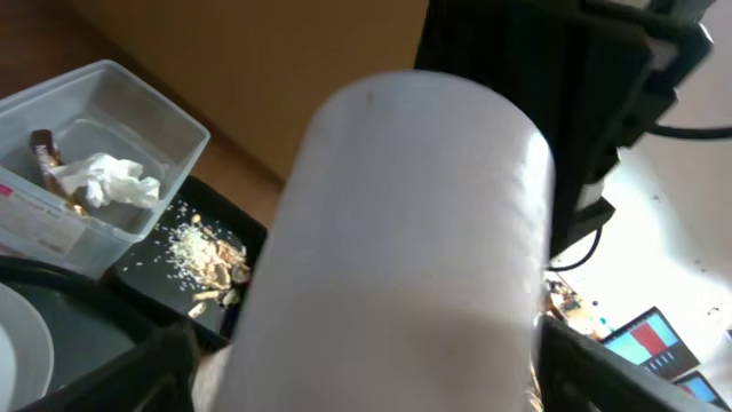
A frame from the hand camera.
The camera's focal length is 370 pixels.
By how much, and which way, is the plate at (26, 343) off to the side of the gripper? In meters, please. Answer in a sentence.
To line the gripper up with the plate at (26, 343), it needs to move 0.317 m left.
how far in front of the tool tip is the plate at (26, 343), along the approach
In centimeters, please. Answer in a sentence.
To be level with the plate at (26, 343), the gripper must still advance 18.1 cm.
